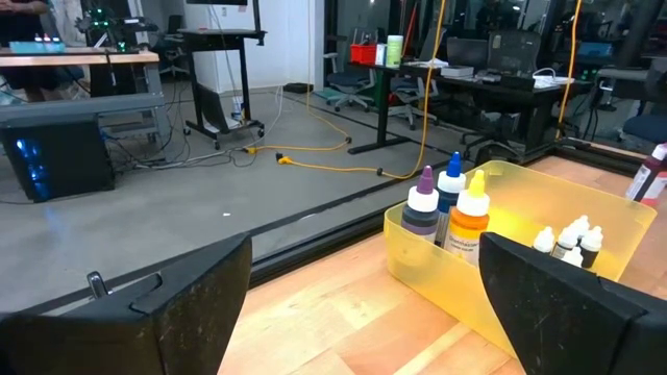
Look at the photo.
1. Say which is more distant from the camera: the point at x=196, y=307 or the point at x=348, y=130.
point at x=348, y=130
2. Give me the range from the camera to the point at x=324, y=333. Report lengths in feet.
0.9
3. distance camera the point at x=120, y=151
Report lengths in feet.
9.5
